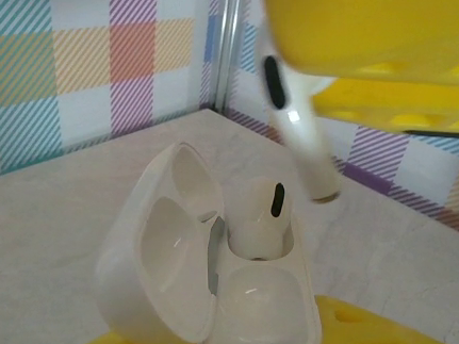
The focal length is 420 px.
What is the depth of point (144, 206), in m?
0.070
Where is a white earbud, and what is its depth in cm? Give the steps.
Location: (260, 219)
Edges: (229, 218), (290, 218)
Size in the image = 290 - 229 = 61 px
Real size ≈ 1.4 cm
Distance = focal length · real size / size in the image = 420 · 1.4 / 61 = 9.6 cm
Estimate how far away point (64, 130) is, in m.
0.607
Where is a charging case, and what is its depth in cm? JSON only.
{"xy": [173, 289], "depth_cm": 6.8}
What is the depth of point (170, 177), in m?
0.086
